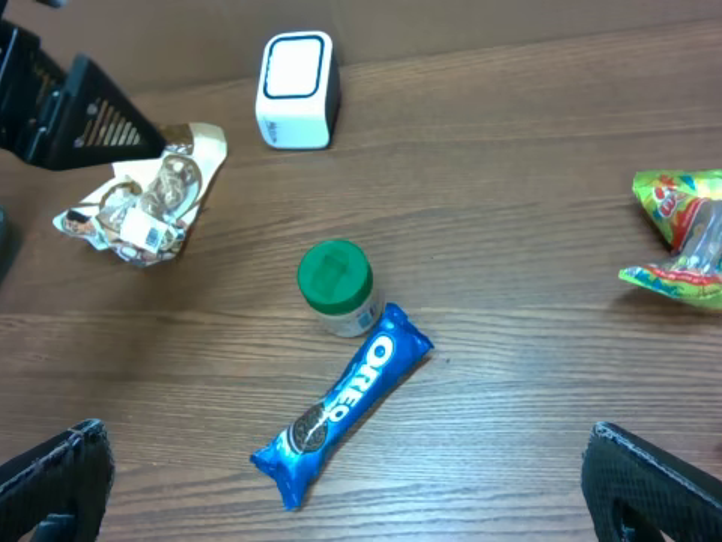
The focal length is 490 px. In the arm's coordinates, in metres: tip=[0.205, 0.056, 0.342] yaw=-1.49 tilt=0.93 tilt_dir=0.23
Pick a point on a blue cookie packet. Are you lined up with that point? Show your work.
Blue cookie packet: pixel (291, 459)
Spot straight below the gripper: (431, 508)
Offset right in the picture: about -0.111 m
Offset up in the picture: about 0.036 m
Picture right, in the arm's axes = (cos(yaw), sin(yaw)) = (cos(-1.49), sin(-1.49)) = (0.081, -0.997)
Picture up, in the arm's axes = (-sin(yaw), cos(yaw)) = (0.997, 0.081)
Move = offset right * picture right + offset up * picture up = -0.111 * (0.081, -0.997) + 0.036 * (0.997, 0.081) = (0.027, 0.114) m
New position = tip + move = (0.205, 0.056) + (0.027, 0.114) = (0.232, 0.170) m
Length of the move = sqrt(0.027^2 + 0.114^2) = 0.117 m
Lined up (within 0.02 m)? 0.117 >= 0.02, so no
